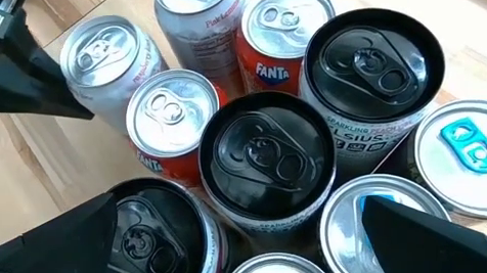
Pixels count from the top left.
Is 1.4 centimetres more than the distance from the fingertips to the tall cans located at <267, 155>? No.
